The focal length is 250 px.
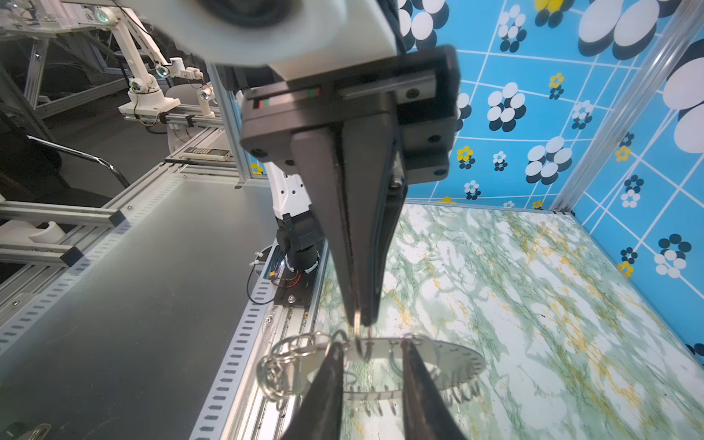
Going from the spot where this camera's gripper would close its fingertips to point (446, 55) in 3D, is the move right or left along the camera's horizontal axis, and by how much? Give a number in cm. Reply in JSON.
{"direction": "right", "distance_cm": 3.3}

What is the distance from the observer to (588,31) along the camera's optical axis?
53.2 cm

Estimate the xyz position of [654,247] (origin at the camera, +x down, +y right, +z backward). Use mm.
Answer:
(71, 670, -570)

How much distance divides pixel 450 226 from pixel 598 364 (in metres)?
0.38

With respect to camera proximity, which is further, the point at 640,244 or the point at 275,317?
the point at 640,244

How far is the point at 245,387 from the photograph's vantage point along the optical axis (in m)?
0.37

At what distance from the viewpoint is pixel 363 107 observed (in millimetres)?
104

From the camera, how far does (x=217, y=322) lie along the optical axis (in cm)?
43.7

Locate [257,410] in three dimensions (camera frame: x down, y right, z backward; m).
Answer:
(0.261, -0.157, -0.352)

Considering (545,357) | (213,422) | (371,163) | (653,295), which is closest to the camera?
(371,163)

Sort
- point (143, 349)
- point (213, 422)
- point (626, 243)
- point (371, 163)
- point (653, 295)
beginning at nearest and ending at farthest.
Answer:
point (371, 163), point (213, 422), point (143, 349), point (653, 295), point (626, 243)

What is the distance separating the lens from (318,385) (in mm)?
71

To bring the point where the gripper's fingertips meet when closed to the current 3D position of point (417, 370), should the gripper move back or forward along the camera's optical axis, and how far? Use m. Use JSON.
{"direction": "back", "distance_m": 0.019}

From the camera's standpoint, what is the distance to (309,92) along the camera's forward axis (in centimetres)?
11.2

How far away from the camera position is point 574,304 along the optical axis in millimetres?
532

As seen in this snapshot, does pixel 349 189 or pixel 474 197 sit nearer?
pixel 349 189

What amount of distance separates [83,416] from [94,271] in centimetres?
26.8

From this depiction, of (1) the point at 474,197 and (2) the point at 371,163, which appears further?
(1) the point at 474,197

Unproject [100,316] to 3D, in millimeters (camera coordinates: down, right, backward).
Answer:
(164, -464, -428)

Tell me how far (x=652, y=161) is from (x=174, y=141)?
1.57 metres

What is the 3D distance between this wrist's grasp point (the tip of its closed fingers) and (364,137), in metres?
0.08

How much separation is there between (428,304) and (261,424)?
1.086ft

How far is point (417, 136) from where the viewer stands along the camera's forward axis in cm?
12.6

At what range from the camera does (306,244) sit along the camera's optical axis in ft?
1.53

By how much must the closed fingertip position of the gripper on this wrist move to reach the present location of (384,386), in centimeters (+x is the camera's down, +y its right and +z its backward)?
(20.1, 2.9, -29.3)

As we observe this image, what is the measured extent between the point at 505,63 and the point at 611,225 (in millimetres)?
503

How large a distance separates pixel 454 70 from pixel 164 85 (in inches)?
55.65
